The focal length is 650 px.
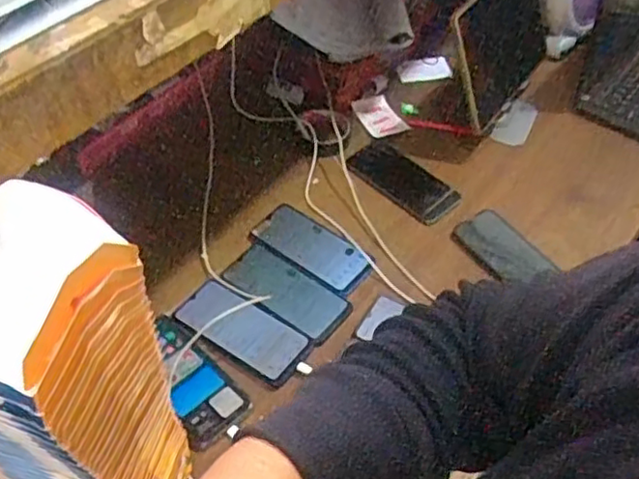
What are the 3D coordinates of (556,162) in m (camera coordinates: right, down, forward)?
(0.337, -0.105, 0.940)

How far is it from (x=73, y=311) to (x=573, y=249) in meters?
0.71

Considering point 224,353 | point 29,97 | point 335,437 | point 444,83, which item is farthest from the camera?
point 444,83

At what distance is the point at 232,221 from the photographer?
34.02 inches

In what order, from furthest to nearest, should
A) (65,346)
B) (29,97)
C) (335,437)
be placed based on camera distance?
(29,97), (335,437), (65,346)

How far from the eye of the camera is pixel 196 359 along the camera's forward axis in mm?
738

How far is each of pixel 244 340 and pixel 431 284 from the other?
24.8 cm

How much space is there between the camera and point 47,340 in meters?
0.32

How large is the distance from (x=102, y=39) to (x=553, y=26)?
83.1cm

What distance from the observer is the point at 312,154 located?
948mm

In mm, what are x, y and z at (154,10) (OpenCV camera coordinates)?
(-117, -160, 501)

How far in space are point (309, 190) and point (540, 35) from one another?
0.46 meters

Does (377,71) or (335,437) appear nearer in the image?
(335,437)

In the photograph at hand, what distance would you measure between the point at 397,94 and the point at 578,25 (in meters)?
0.33

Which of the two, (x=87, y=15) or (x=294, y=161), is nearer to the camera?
(x=87, y=15)

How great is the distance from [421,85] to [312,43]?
231mm

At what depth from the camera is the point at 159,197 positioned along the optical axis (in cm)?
81.8

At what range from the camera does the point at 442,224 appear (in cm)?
88.9

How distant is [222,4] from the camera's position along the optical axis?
554mm

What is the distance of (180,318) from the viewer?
0.78 meters

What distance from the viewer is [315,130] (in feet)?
3.14

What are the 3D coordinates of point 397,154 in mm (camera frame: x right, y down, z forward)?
(113, -116, 952)

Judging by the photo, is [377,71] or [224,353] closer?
[224,353]
